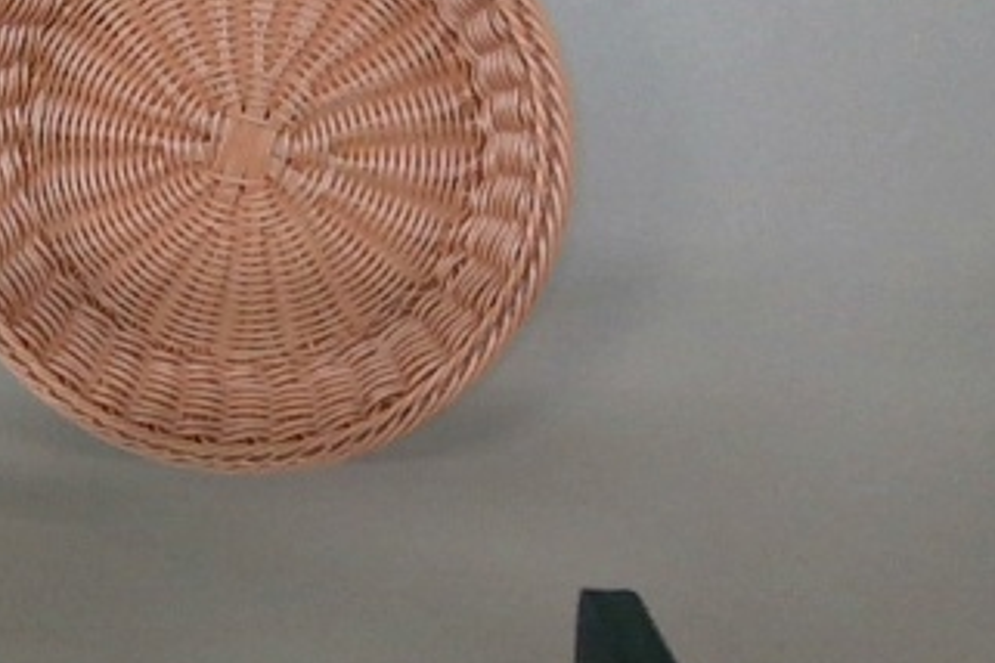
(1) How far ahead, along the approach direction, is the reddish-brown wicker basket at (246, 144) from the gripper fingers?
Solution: It's 16.7 in.
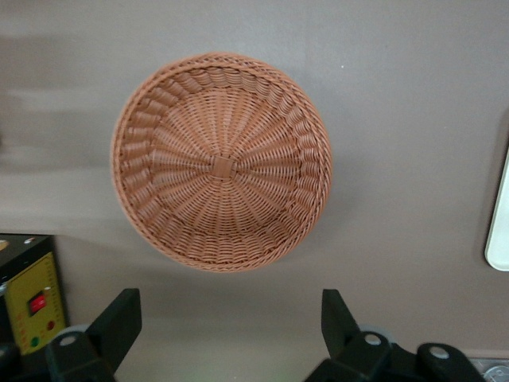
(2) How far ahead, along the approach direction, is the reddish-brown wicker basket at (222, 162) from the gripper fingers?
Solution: It's 11.6 in.
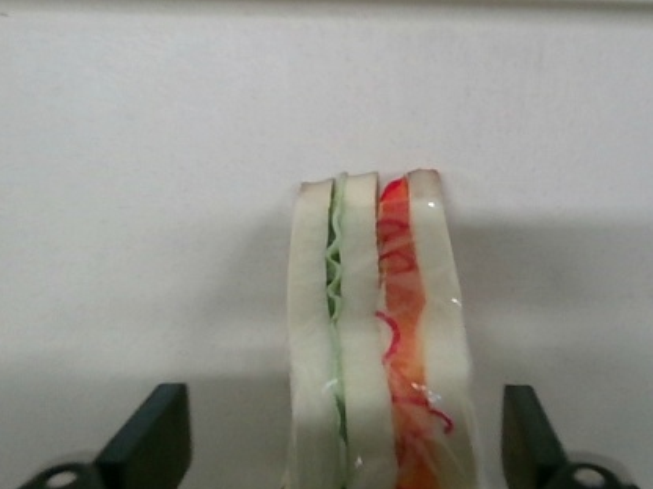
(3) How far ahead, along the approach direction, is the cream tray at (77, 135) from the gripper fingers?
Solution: It's 2.0 in.
